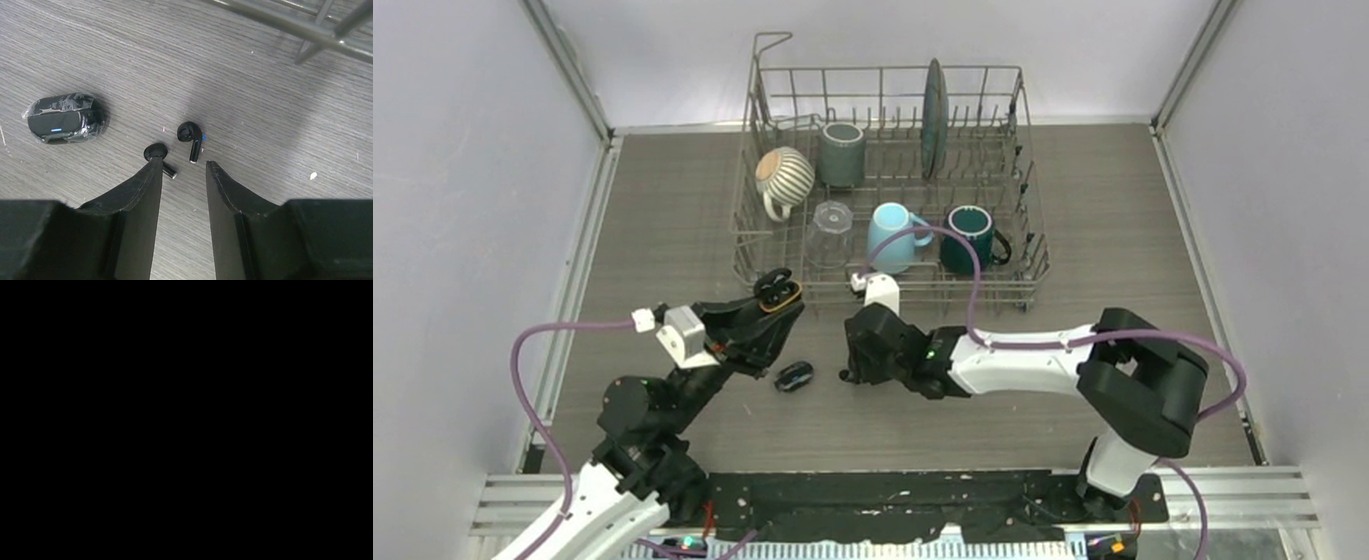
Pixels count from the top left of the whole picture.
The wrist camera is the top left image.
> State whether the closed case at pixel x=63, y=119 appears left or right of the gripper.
Left
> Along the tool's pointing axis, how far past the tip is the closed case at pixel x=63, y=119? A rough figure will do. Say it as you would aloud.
Four centimetres
